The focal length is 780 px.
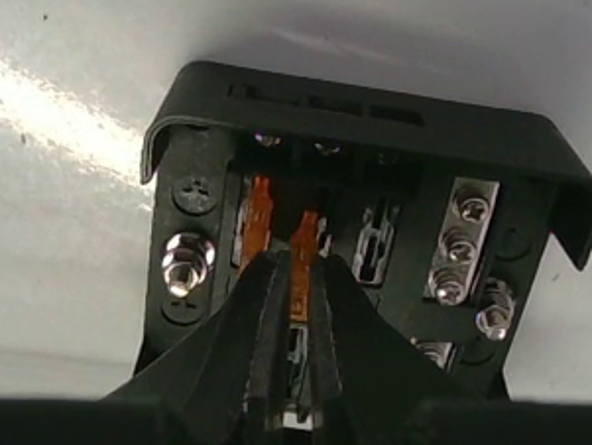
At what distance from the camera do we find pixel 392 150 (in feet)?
0.467

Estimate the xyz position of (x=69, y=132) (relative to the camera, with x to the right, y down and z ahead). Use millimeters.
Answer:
(-51, -20, 175)

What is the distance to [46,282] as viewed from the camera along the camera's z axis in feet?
0.645

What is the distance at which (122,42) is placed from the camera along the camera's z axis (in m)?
0.164

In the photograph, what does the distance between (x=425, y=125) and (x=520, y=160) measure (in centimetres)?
2.0

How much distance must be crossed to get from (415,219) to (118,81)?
71 mm

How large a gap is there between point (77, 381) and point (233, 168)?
9.6 centimetres

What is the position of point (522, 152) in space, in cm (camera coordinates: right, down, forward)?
(4.4, -1.4, 14.9)

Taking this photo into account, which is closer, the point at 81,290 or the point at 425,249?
the point at 425,249

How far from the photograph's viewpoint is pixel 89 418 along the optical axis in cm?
3.8

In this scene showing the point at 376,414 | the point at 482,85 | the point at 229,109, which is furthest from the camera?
the point at 482,85

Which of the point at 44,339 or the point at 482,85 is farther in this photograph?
the point at 44,339

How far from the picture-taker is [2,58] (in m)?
0.166

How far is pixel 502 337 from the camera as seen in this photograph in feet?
0.558

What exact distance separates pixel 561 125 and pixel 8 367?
0.508ft

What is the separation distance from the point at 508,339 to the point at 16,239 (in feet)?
0.395

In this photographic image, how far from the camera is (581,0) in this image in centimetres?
15.6

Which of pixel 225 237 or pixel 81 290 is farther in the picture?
pixel 81 290

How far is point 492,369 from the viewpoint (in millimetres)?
181

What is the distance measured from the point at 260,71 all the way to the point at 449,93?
0.041 meters

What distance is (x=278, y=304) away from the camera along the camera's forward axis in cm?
12.0

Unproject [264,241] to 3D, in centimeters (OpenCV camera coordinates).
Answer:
(-0.6, 0.4, 15.2)

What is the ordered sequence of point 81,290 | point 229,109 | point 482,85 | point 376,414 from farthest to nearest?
point 81,290, point 482,85, point 229,109, point 376,414
